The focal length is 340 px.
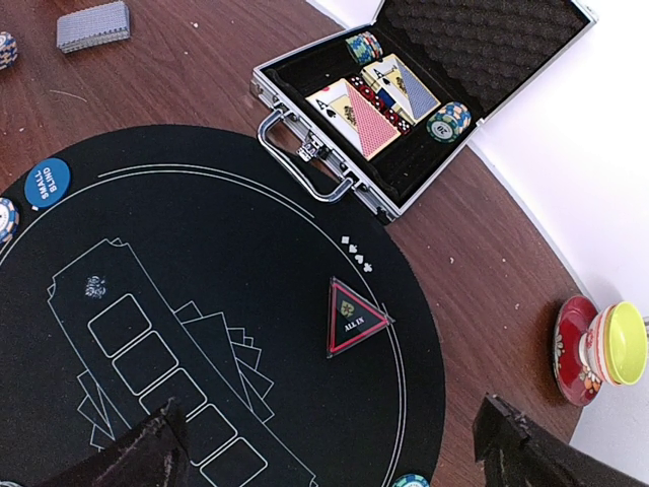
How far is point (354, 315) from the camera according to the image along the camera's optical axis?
0.295 meters

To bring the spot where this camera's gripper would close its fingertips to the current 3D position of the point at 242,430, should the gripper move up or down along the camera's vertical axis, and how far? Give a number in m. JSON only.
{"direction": "down", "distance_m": 0.093}

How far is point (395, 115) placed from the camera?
369 mm

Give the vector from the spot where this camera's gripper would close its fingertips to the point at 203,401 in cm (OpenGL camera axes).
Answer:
(-9.8, -6.8, -14.0)

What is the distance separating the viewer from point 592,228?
39.6 cm

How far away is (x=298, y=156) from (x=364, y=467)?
29.3 cm

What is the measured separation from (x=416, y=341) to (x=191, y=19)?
0.452 metres

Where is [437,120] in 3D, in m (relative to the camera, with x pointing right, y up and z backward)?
(0.126, 0.141, -0.374)

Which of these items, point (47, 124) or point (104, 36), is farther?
point (104, 36)

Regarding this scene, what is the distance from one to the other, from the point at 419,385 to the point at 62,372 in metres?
0.308

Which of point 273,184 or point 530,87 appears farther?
point 530,87

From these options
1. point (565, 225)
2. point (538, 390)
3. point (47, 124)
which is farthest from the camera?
point (565, 225)

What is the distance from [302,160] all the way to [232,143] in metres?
0.069

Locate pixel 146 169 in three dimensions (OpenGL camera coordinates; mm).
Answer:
(-163, 63, -272)

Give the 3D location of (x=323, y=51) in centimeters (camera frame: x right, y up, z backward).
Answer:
(-0.6, 21.7, -35.5)

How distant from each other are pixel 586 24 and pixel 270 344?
41.2 cm

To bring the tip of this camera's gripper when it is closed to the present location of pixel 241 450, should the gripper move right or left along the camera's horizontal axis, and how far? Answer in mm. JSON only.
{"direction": "left", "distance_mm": 70}

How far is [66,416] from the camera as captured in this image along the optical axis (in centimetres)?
18.7

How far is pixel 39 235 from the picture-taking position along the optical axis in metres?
0.220

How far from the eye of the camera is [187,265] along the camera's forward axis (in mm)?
261

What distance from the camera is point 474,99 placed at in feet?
1.284

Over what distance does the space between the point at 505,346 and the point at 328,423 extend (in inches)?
8.78

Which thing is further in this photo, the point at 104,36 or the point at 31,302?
the point at 104,36

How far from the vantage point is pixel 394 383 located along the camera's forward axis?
0.943 feet

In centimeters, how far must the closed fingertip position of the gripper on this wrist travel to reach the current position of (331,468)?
20.4

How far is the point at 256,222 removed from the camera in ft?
0.960

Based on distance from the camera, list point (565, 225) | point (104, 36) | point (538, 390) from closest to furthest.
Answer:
1. point (104, 36)
2. point (538, 390)
3. point (565, 225)
